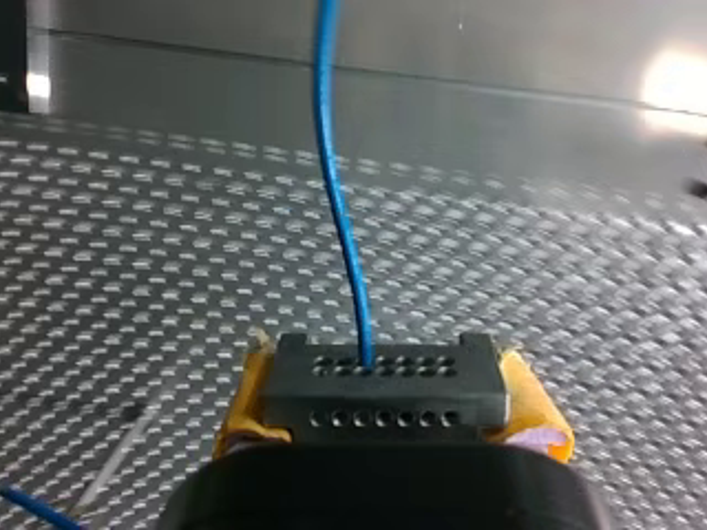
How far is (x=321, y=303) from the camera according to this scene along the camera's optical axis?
45.3cm

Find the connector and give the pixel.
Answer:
[383, 383]

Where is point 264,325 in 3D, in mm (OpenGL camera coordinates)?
(-62, -42, -462)

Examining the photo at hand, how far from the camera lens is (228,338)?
0.468 metres

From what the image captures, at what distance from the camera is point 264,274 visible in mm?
450

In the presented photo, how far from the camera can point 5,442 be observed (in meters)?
0.513

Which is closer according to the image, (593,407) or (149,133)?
(149,133)

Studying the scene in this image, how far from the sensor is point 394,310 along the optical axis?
44.9 cm

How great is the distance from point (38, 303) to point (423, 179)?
280mm

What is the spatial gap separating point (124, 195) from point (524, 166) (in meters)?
0.257

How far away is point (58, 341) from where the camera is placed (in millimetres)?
480

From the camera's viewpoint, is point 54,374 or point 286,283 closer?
point 286,283

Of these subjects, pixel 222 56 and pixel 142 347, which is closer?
pixel 222 56

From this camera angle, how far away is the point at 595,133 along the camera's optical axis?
15.74 inches

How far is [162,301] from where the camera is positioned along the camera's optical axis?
46.3 centimetres

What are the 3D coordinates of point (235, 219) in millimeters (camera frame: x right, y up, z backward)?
(-77, 30, -439)

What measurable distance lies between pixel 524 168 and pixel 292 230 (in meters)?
0.153

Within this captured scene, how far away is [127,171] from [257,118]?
0.093 m
